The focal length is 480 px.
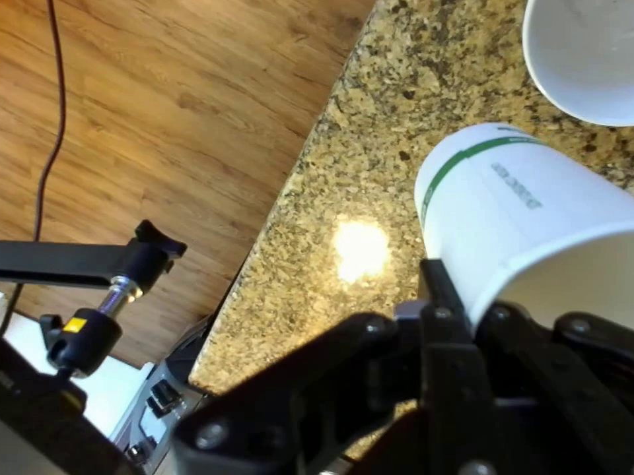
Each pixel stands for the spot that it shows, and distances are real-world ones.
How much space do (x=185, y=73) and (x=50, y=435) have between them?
162.9cm

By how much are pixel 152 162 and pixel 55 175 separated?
0.607 meters

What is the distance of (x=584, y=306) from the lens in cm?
18.2

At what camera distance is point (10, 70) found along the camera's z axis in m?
2.006

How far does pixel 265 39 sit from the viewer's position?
149.9cm

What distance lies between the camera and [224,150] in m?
1.908

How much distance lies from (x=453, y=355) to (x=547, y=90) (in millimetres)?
239

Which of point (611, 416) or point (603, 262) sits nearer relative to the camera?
point (611, 416)

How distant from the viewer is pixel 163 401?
3.655ft

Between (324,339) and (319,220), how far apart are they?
44.7 cm

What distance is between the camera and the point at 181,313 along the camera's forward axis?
304.5cm

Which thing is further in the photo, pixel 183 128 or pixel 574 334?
pixel 183 128

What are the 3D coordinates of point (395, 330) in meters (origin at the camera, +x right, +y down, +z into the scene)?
(0.020, 0.024, 0.124)

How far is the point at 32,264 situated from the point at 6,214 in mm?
2879

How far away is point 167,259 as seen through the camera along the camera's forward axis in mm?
334

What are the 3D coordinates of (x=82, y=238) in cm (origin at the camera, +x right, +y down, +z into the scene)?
(-126.7, 0.6, 274.1)

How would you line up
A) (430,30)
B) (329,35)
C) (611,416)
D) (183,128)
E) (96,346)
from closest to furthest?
(611,416) → (96,346) → (430,30) → (329,35) → (183,128)

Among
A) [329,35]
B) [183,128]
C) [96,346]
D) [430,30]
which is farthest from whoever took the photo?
[183,128]

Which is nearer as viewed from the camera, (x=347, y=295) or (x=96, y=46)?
(x=347, y=295)

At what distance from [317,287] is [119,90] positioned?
1531 mm

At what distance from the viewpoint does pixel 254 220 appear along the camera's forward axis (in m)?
2.162

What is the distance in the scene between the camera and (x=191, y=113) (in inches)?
71.67

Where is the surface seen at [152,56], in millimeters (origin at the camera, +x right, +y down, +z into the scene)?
(-554, -614, 1694)
